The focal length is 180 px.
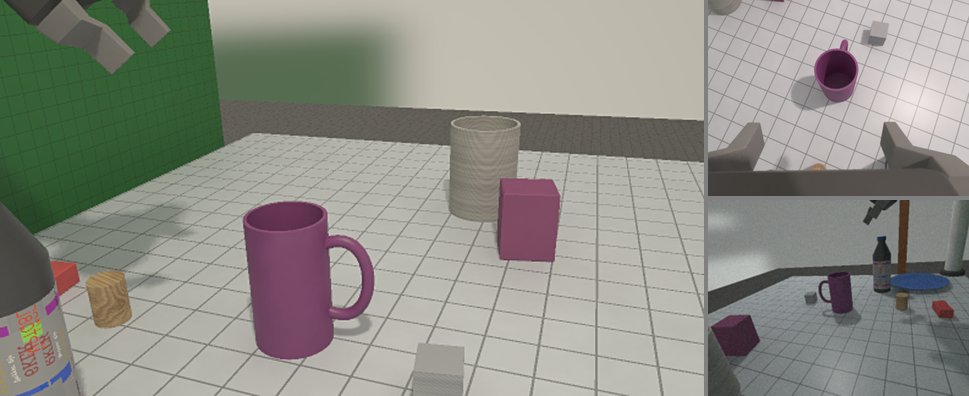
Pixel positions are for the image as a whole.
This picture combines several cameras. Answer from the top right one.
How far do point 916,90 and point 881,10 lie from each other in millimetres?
193

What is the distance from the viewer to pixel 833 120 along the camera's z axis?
0.36 metres

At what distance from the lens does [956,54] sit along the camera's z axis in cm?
37.4

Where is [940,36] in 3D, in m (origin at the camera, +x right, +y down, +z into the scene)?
(0.219, -0.132, 0.383)

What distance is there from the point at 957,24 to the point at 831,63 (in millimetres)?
296

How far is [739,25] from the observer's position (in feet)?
1.32

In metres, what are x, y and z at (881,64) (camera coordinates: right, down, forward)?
(0.092, -0.071, 0.375)

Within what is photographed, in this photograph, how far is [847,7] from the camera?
401 mm

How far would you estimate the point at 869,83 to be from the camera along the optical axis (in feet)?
1.21

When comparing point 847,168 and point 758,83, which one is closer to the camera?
point 847,168

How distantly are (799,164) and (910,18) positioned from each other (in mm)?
388

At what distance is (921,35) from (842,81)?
20.0 centimetres

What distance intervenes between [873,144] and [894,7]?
11.99 inches

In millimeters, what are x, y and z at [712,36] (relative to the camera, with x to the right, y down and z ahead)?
(-290, -142, 398)

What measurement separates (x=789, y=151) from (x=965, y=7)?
487mm

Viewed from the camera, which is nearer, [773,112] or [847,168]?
[847,168]

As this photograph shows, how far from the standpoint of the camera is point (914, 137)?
0.35 meters

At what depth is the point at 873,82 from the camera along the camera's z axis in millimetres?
369

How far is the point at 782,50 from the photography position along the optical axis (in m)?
0.39

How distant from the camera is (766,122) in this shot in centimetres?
36.0
